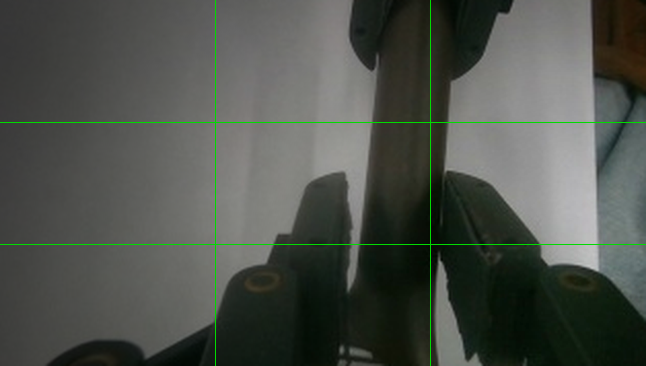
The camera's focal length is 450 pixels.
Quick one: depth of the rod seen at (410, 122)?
About 9cm.
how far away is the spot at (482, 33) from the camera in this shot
11cm or so.
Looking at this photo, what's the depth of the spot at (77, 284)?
Approximately 14cm.
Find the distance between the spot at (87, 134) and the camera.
16cm.
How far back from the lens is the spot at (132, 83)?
Depth: 16cm.
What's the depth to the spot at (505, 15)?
Approximately 18cm.
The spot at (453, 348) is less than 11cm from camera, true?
No
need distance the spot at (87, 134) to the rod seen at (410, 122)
~12cm
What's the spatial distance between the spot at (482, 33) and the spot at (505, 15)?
Best guess: 9cm.
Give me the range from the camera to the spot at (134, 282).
15cm or so.
